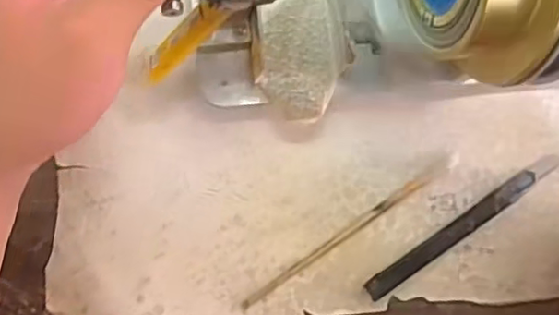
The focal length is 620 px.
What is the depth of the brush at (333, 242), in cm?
37.3
